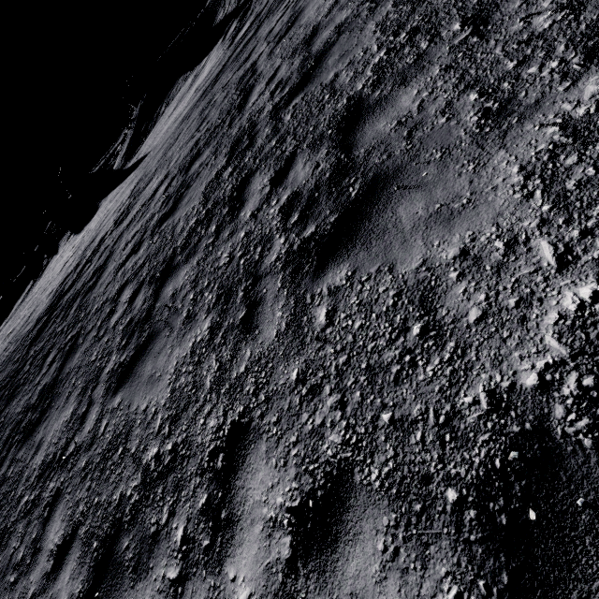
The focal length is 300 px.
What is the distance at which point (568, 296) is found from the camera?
1.62 meters

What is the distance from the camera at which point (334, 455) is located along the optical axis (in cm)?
205

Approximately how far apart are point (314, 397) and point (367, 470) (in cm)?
65

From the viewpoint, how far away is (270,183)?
14.8ft

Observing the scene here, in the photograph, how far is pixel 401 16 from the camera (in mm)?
4195

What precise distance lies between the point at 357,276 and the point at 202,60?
30699 millimetres

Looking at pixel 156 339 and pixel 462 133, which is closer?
pixel 462 133

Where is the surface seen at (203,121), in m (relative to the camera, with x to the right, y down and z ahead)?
(-3.16, -5.87, 9.87)

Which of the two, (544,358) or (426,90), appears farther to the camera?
(426,90)

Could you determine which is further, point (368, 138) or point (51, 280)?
point (51, 280)

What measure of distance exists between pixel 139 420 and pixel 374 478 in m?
3.38

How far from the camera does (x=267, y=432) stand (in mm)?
2508

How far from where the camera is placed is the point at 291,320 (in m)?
2.93

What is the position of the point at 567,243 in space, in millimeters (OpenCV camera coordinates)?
(1555, -323, 1736)

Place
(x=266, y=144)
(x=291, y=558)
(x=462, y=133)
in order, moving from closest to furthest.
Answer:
(x=291, y=558) → (x=462, y=133) → (x=266, y=144)

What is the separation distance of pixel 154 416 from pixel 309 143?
4.23 m

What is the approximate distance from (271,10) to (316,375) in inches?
594

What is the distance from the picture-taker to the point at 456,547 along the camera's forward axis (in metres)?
1.46

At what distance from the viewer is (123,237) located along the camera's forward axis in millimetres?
9703

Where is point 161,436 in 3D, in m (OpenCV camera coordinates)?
(-1.62, 1.61, 3.51)

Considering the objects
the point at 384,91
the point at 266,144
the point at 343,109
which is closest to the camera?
the point at 384,91

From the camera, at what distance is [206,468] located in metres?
2.82

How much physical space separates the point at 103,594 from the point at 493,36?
22.0 feet
